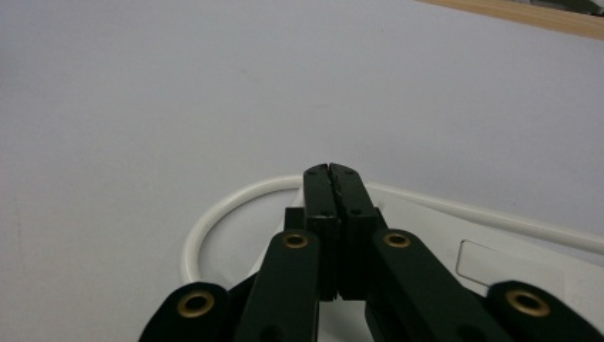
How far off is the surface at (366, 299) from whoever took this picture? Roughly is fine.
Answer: It's 77 millimetres away.
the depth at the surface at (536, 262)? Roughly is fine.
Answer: The depth is 99 millimetres.
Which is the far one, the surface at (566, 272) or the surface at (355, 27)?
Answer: That would be the surface at (355, 27).
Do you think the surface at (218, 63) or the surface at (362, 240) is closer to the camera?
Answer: The closer one is the surface at (362, 240).
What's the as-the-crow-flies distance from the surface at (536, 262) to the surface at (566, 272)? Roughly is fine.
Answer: It comes to 8 millimetres.
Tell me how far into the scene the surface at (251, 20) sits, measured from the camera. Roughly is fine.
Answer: 286 millimetres, roughly.
